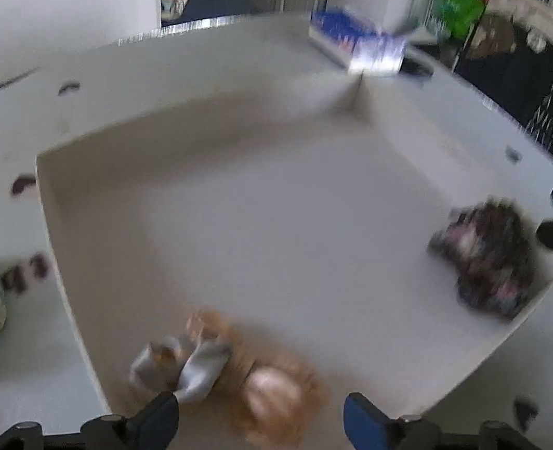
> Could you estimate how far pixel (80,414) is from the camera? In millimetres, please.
About 182 mm.
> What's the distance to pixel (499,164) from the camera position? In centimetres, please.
About 41 cm.
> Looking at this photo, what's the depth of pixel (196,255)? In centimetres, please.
About 26 cm.
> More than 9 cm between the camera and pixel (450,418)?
Yes.
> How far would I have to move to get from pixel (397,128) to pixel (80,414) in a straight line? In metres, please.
About 0.36 m.
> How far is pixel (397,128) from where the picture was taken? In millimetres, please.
About 371 mm.
